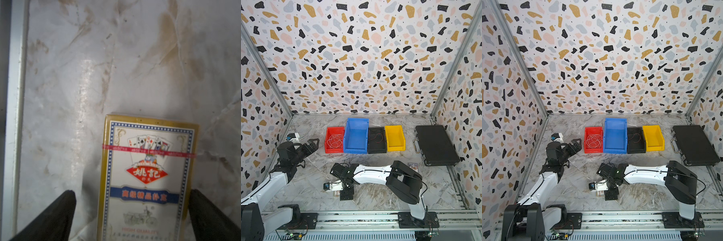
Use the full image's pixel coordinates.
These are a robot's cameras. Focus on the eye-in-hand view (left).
sideways offset of the card box at pixel x=148, y=166 from fingertips	right 0.9 cm
the card box at pixel x=148, y=166 vertical offset from gripper line, gripper frame	up 2.4 cm
